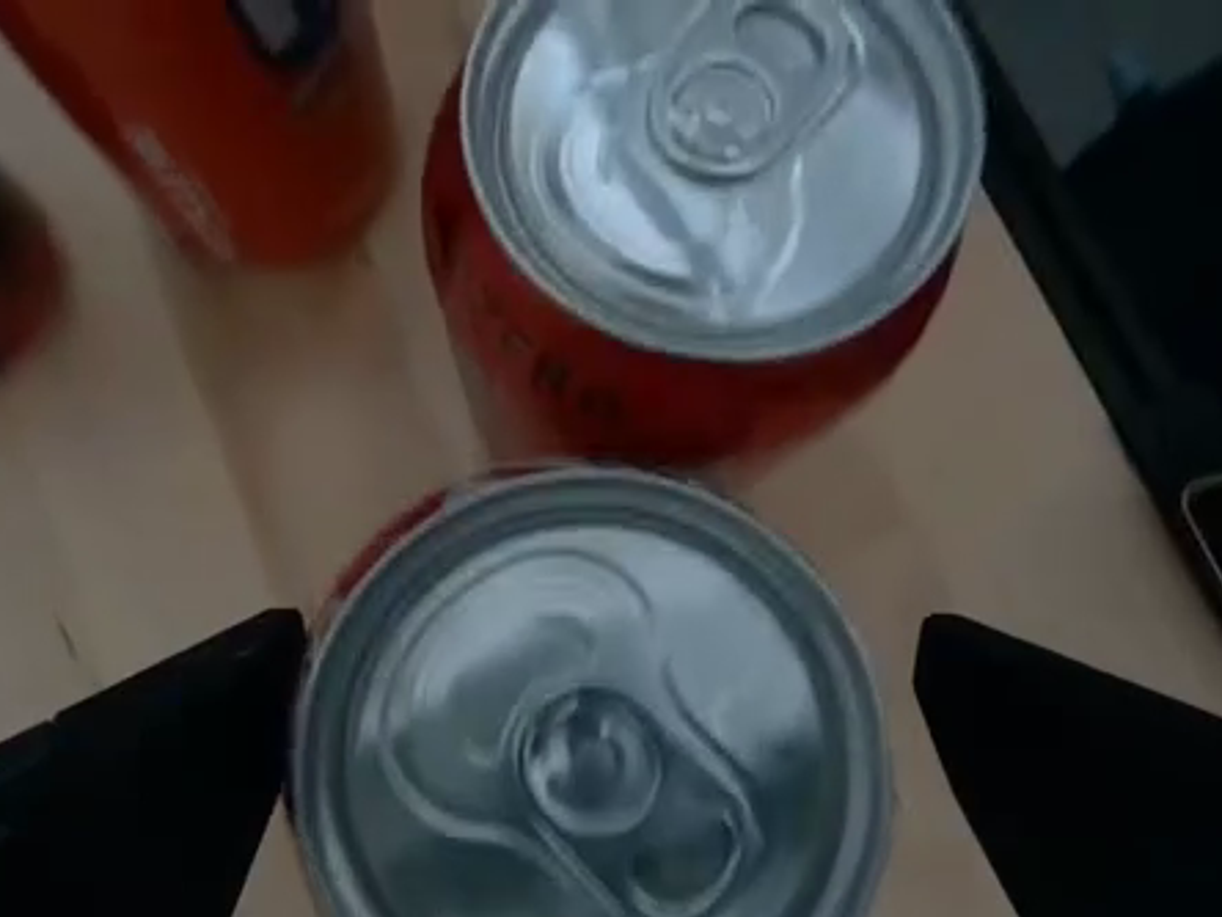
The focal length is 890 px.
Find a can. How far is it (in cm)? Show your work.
Position in the image: (593, 794)
Opposite edges: (295, 728), (879, 728)
Size in the image = 879 - 295 = 584 px
Physical size ≈ 5.6 cm
Distance = focal length · physical size / size in the image = 890 · 5.6 / 584 = 8.5 cm
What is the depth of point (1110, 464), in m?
0.21
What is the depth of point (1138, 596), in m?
0.21
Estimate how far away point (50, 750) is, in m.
0.07
